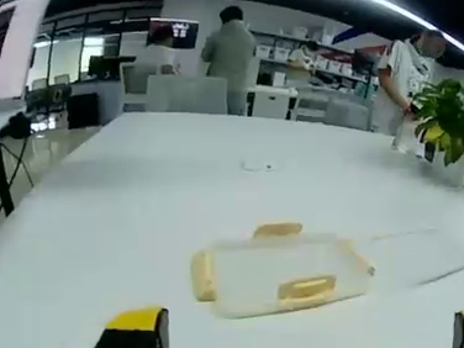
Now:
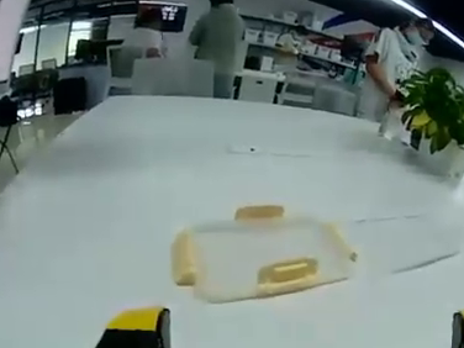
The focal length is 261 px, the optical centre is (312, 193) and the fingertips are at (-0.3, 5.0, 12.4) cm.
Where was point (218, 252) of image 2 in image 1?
[237, 269]
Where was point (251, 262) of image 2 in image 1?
[270, 278]
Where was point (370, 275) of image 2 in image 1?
[387, 290]
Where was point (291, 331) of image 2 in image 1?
[310, 345]
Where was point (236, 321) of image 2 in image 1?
[255, 336]
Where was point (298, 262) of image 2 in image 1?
[317, 278]
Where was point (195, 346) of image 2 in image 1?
out of view
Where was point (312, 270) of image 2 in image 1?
[331, 286]
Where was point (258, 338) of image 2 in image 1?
out of view
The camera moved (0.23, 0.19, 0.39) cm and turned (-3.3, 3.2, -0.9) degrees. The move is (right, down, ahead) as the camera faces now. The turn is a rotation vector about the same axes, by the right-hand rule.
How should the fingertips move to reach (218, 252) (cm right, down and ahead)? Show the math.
Same point in image 1: (237, 269)
Lens distortion: small
Without the rotation = (237, 269) rotated by (3.3, -3.2, 0.9) degrees = (221, 253)
Shift in x = 221 - 218 = 3 px, too small to triangulate
Estimated depth ≈ 26.4 cm
Right of the camera ≈ -10.1 cm
Down from the camera ≈ 6.5 cm
From the fingertips = (right, down, depth) - fingertips = (-10.1, 6.5, 26.4) - (-0.3, 5.0, 12.4) = (-9.8, 1.5, 14.0) cm
Between the fingers? no
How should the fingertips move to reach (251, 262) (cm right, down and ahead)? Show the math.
Same point in image 1: (270, 278)
Lens distortion: small
Without the rotation = (270, 278) rotated by (3.3, -3.2, 0.9) degrees = (255, 262)
Shift in x = 255 - 251 = 4 px, too small to triangulate
Estimated depth ≈ 26.5 cm
Right of the camera ≈ -6.5 cm
Down from the camera ≈ 7.3 cm
From the fingertips = (right, down, depth) - fingertips = (-6.5, 7.3, 26.5) - (-0.3, 5.0, 12.4) = (-6.2, 2.3, 14.1) cm
Between the fingers? no
